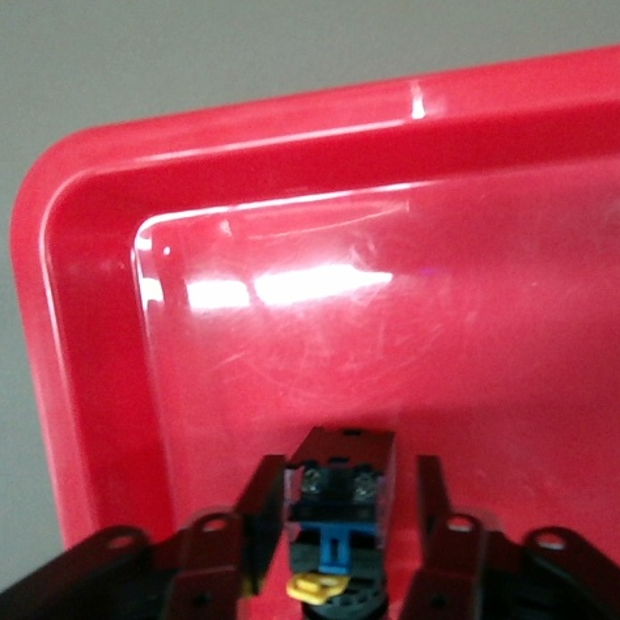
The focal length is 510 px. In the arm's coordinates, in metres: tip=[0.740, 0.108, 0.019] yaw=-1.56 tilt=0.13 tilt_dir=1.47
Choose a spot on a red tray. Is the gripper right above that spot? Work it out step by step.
Red tray: at (522, 266)
Going straight down, the gripper lands at: (350, 503)
Error right in the picture ≈ 0.057 m
Error up in the picture ≈ 0.076 m
Picture right, in the arm's axes = (cos(yaw), sin(yaw)) = (cos(-1.56), sin(-1.56)) = (0.011, -1.000)
Picture up, in the arm's axes = (-sin(yaw), cos(yaw)) = (1.000, 0.011)
Move = error right · picture right + error up · picture up = 0.057 · (0.011, -1.000) + 0.076 · (1.000, 0.011) = (0.077, -0.056) m
New position = tip + move = (0.740, 0.108) + (0.077, -0.056) = (0.817, 0.052) m
Distance to move = √(0.077² + (-0.056)²) = 0.095 m
Lined up (within 0.02 m)? 0.095 ≥ 0.02, so no
